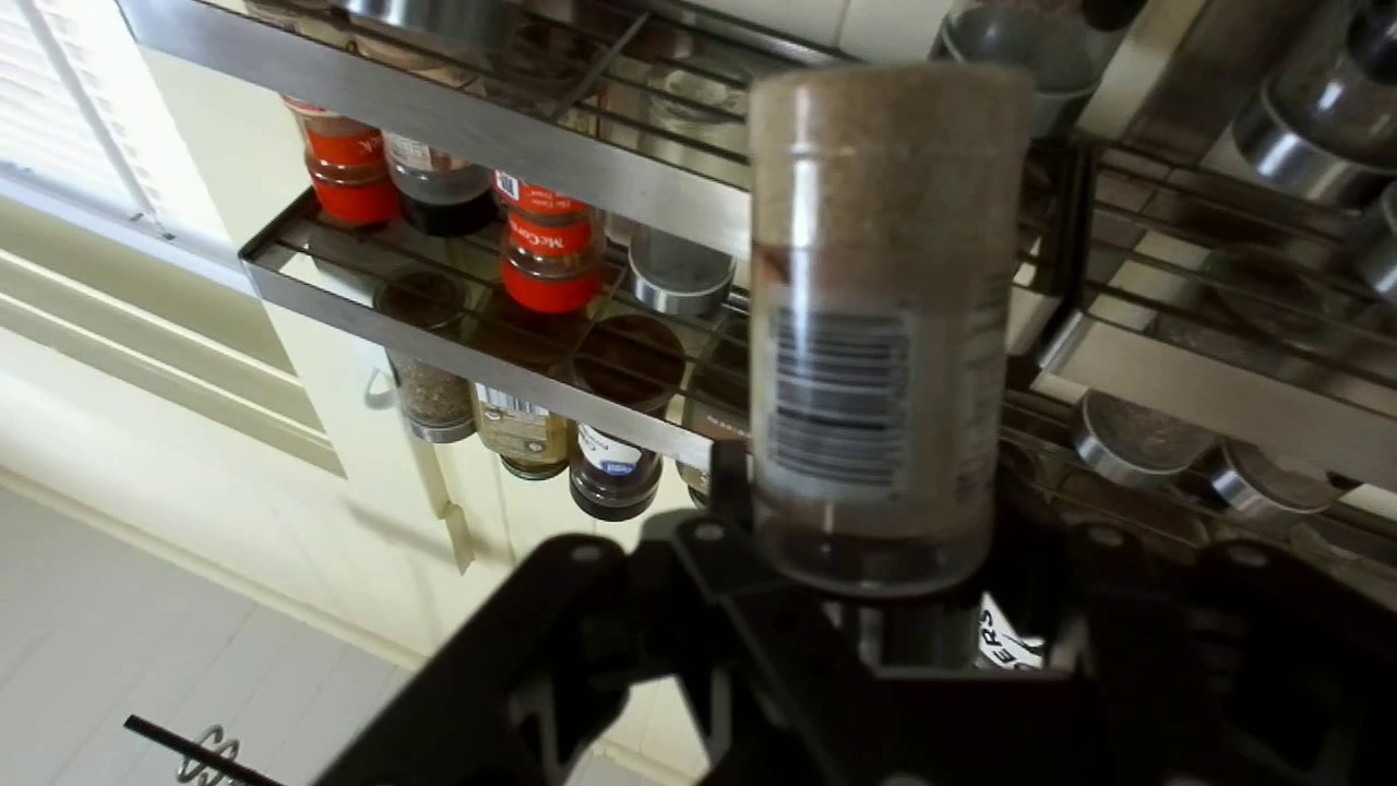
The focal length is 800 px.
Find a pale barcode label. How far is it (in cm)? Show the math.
Position in the image: (836, 421)
Endpoints: (770, 402), (908, 408)
Apparent size = sqrt((908 - 770)^2 + (408 - 402)^2) = 138 px
Actual size: about 2.2 cm
Depth = focal length * actual size / apparent size = 800 * 2.2 / 138 = 12.8 cm
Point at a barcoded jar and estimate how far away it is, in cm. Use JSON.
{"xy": [890, 143], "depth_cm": 10.8}
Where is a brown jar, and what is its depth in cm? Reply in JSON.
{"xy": [526, 336], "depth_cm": 35.5}
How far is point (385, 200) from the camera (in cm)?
35.7
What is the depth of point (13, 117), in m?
0.65
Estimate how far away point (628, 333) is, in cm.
36.4
